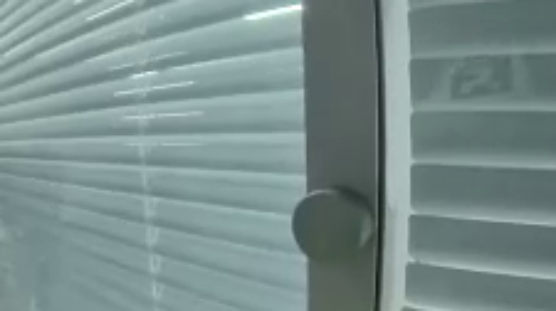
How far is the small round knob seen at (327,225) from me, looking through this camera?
In camera coordinates, the small round knob seen at (327,225) has a depth of 151 mm.
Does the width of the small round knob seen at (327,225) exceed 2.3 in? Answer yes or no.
no
